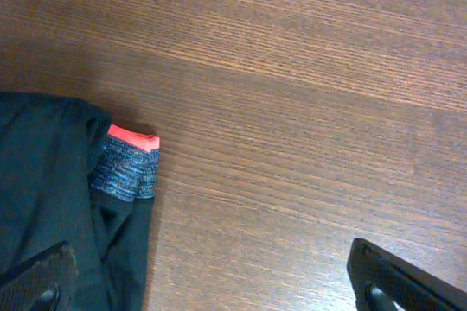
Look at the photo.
1. What's the approach-axis offset to the black fabric at [20, 142] from the fingertips?
96 mm
2. What would it take, sideways and vertically, for the arm to point at the black fabric at [20, 142]?
126 mm to the left / 1 mm up
